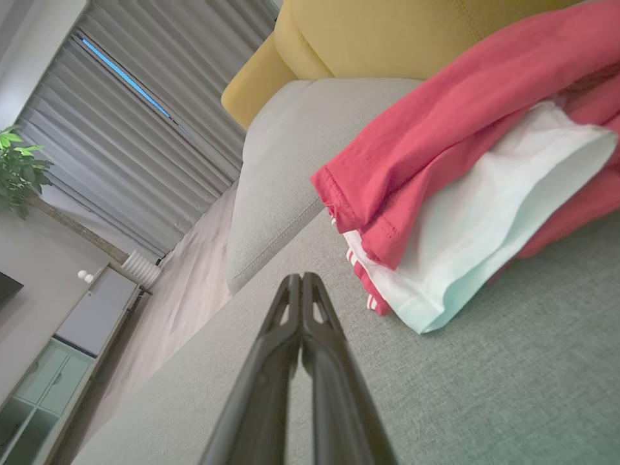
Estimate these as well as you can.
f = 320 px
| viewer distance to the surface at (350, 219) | 20.1 centimetres. |
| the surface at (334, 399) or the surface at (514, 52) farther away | The surface at (514, 52). |
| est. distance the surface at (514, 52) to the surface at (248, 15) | 360.4 centimetres. |
